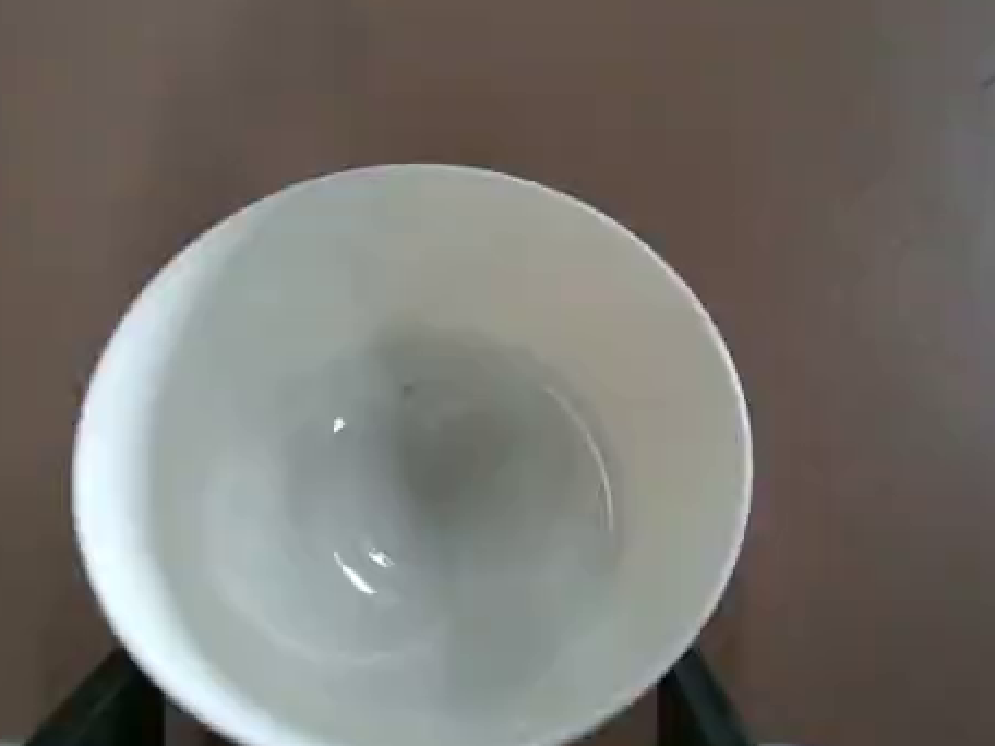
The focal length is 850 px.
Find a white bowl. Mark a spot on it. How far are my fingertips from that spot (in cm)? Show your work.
Where the fingertips would meet: at (414, 659), depth: about 15.6 cm
White bowl: at (415, 448), depth: about 19.0 cm
Forward = object depth - fingertip depth = 19.0 - 15.6 = 3.4 cm
Right of the fingertips: about -0.2 cm
Down from the fingertips: about -3.7 cm
Distance = sqrt(forward^2 + right^2 + down^2) = sqrt(3.4^2 + (-0.2)^2 + (-3.7)^2) = 5.0 cm
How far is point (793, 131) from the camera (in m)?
0.25
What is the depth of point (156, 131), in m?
0.24
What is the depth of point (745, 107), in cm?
25.1
